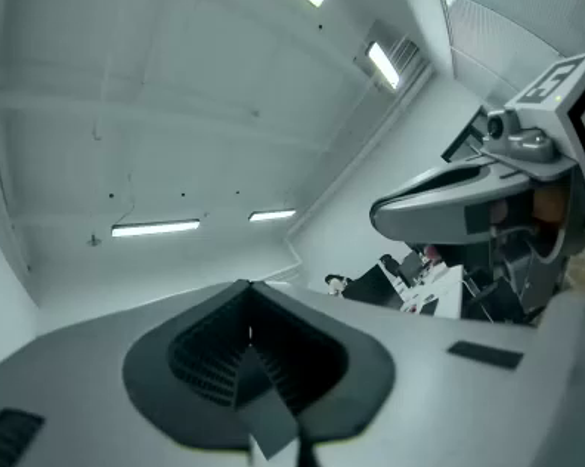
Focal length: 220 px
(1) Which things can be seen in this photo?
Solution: Lights, ceiling, walls, grey mechanical equipment, cluttered desk area
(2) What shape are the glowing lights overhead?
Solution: Long, thin strips
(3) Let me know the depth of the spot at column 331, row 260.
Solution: Depth: 516 centimeters.
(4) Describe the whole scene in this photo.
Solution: The camera looks up at a tilted angle into a room with pale walls and a high ceiling with lit fixtures. Grey and black mechanical equipment fills the foreground and the right side. A cluttered work area with dark and white items is visible in the background.
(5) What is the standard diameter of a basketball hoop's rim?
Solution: 18 inches (about 46 cm)
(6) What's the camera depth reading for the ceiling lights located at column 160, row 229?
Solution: It's 253 centimeters away.
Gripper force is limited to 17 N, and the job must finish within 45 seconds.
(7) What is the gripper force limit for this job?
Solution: The gripper force limit is 17 N.
